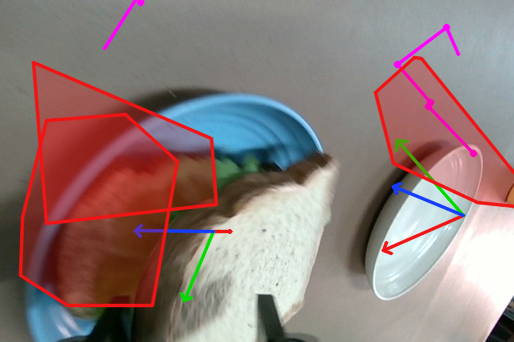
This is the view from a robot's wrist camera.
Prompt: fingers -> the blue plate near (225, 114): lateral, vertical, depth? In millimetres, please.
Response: 14 mm right, then 90 mm up, then 50 mm forward

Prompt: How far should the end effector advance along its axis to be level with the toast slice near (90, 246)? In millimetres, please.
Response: ~13 mm

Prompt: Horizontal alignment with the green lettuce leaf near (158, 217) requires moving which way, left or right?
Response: left

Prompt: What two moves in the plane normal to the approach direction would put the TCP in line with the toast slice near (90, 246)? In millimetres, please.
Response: 49 mm left, then 27 mm up

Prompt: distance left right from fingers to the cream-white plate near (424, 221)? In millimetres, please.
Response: 264 mm right

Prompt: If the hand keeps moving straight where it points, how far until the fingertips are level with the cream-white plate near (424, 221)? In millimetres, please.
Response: ~297 mm

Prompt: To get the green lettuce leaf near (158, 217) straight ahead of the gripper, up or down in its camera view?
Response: up

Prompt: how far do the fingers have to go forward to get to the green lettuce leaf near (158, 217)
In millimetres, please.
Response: ~23 mm

